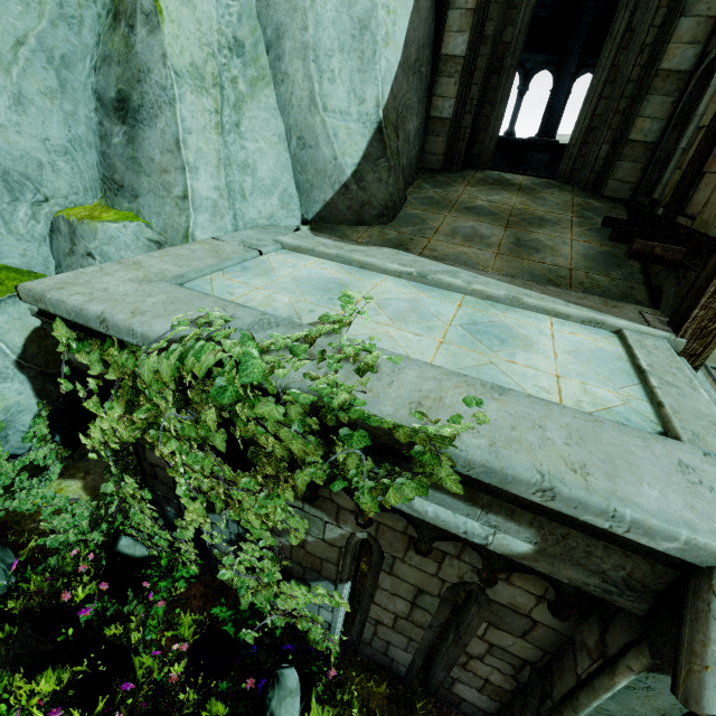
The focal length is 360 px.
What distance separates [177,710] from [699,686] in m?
4.49

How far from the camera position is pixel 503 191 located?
707cm

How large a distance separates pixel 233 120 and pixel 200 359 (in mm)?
4267

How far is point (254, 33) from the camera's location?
4.65m

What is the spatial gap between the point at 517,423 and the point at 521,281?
3.00 meters

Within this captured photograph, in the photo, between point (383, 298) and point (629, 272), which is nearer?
point (383, 298)

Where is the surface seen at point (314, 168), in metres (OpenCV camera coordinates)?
(-0.65, -2.85, 5.38)

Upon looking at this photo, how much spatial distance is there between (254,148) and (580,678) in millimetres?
6609

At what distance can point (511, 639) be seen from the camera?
3107 mm

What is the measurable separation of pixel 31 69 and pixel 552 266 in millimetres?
6973

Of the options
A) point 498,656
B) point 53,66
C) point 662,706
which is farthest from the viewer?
point 53,66

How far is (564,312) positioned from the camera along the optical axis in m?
3.94

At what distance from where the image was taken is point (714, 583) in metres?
1.65

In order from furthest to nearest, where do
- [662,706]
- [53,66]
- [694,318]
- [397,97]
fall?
[397,97] → [53,66] → [694,318] → [662,706]

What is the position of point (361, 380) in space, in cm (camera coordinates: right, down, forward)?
(3, 15, 235)

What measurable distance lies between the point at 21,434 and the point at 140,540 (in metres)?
2.67

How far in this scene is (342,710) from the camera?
3965 millimetres

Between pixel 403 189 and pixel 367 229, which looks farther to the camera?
pixel 403 189

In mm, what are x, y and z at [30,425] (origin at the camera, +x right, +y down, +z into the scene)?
(-5095, 1054, 5574)

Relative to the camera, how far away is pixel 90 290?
10.00ft

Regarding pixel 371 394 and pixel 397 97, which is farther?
pixel 397 97

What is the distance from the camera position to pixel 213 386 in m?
2.20

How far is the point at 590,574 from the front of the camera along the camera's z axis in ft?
7.08
